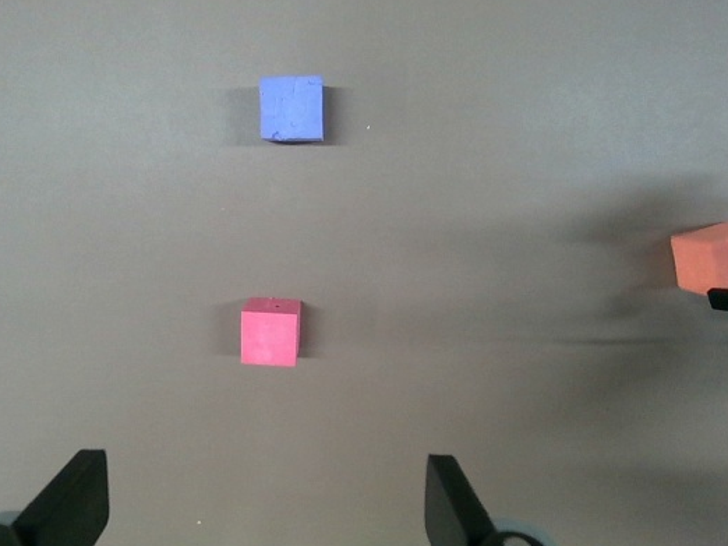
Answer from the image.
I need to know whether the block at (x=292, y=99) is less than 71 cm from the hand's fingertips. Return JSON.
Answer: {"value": true}
